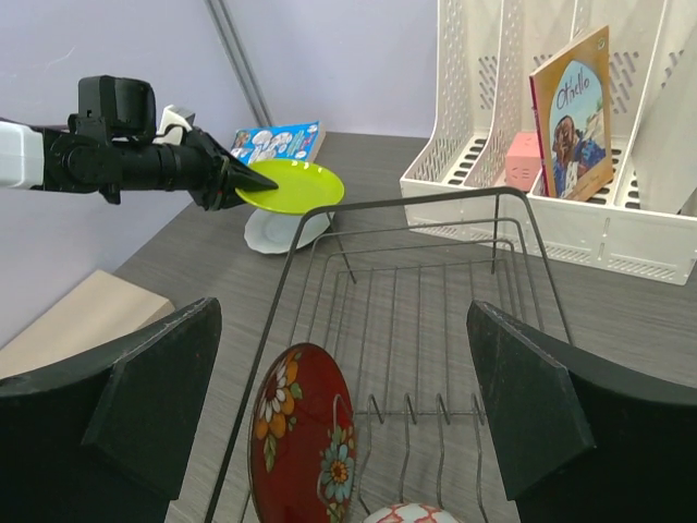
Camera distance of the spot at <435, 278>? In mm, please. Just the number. 535
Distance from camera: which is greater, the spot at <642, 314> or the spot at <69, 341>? spot at <69, 341>
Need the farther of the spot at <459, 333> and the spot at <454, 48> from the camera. spot at <454, 48>
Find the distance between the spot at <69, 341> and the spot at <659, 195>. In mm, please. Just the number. 782
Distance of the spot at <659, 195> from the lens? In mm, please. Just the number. 473
